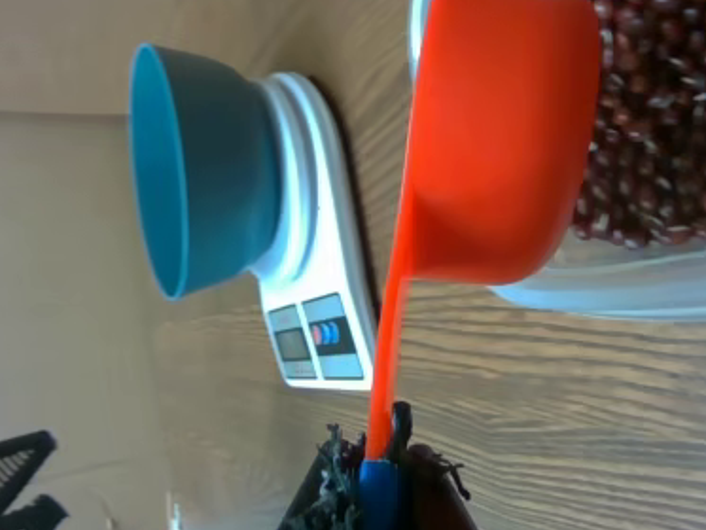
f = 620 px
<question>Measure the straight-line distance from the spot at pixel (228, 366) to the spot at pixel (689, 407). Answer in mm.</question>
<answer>I get 569 mm.</answer>
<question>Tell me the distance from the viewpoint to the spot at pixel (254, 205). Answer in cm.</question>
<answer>37.3 cm from the camera.</answer>
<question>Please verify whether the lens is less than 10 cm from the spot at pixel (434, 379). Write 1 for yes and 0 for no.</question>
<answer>0</answer>
